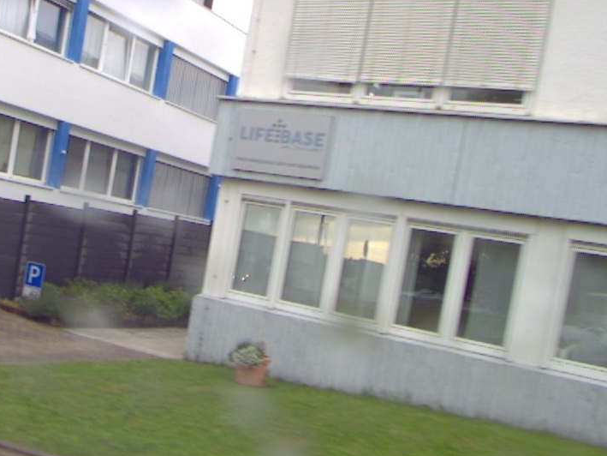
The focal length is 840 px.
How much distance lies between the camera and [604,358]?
11.6m

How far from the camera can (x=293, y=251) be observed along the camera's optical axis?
13.2 meters

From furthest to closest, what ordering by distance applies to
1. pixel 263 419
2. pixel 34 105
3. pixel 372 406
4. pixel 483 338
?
pixel 34 105, pixel 483 338, pixel 372 406, pixel 263 419

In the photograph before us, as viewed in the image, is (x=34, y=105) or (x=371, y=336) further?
(x=34, y=105)

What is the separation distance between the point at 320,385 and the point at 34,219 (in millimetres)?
6402

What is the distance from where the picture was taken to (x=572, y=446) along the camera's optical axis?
10667 millimetres

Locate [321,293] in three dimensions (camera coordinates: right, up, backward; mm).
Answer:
(225, -961, -13007)

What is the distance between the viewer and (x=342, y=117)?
12688 mm

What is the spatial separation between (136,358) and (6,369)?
342 cm

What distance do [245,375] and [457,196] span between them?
3.68 meters

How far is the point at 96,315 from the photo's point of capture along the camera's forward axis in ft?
49.7

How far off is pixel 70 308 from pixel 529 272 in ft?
24.0

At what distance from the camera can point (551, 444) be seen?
1036cm

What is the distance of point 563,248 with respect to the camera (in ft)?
38.3

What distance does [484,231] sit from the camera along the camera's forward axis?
11997 millimetres

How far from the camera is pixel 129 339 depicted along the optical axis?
14.8 metres

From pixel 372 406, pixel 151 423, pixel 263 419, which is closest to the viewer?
pixel 151 423

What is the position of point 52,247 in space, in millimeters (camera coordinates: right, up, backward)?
(-4882, -348, -15978)

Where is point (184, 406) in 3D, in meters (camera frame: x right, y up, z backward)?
(-1.19, -1.74, -8.40)

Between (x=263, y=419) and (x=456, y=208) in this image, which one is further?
(x=456, y=208)

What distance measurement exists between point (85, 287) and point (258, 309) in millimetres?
4774

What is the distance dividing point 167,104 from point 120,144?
7.95 ft

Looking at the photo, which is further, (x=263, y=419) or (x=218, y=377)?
(x=218, y=377)
